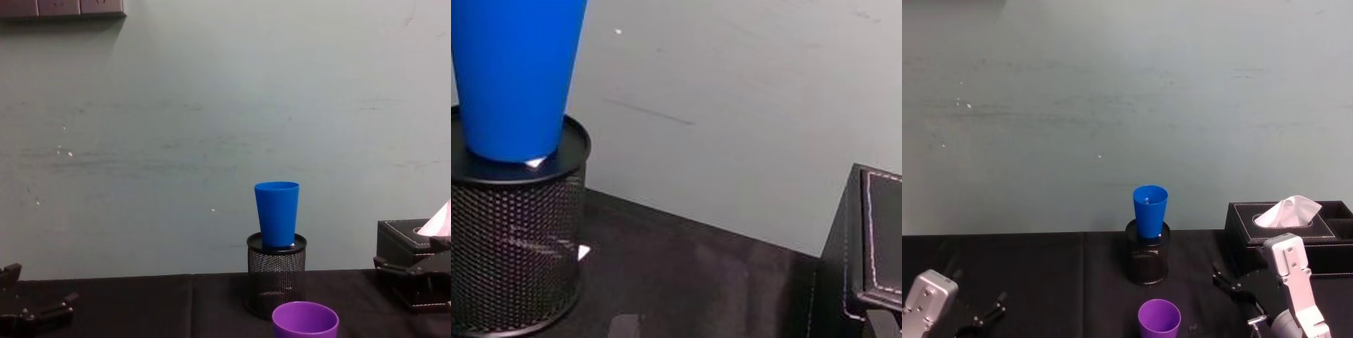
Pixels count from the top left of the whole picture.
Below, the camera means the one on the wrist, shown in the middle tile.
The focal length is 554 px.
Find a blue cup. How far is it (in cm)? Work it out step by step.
Location: (513, 55)
Endpoints: (451, 54), (573, 72)
Apparent size = √((573 − 451)² + (72 − 54)²) = 123 px
Real size ≈ 5.1 cm
Distance = focal length × real size ÷ apparent size = 554 × 5.1 ÷ 123 = 23.0 cm
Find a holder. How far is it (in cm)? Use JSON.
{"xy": [499, 230], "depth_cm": 25.0}
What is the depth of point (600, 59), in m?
0.675
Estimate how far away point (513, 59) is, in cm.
22.8
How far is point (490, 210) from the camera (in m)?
0.244
